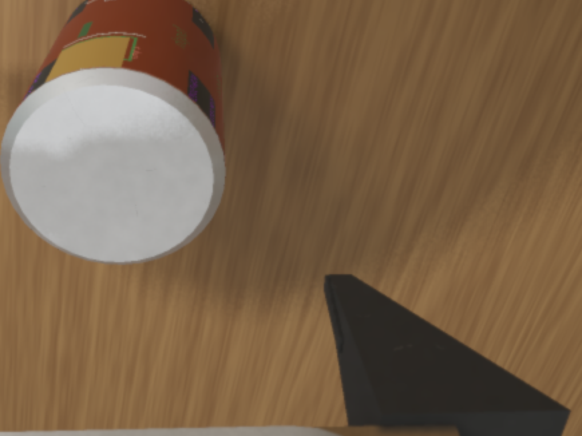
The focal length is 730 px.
The camera sees the spot at (x=221, y=400) at a depth of 44.4 cm.
The z-distance from the camera to the spot at (x=502, y=34) is 33.6 cm.
Of the spot at (x=97, y=44) and the spot at (x=179, y=256), the one farther from the camera is the spot at (x=179, y=256).
In this image, the depth of the can at pixel (x=121, y=130) is roughly 22.4 cm.
The estimated depth of the spot at (x=341, y=191) from the camera is 37.3 cm.
Measured from the camera, the spot at (x=109, y=399) is 43.5 cm away.
The camera sees the spot at (x=99, y=84) at a depth of 21.5 cm.
Between the spot at (x=97, y=44) and the can at pixel (x=121, y=130), the distance is 3.4 cm.
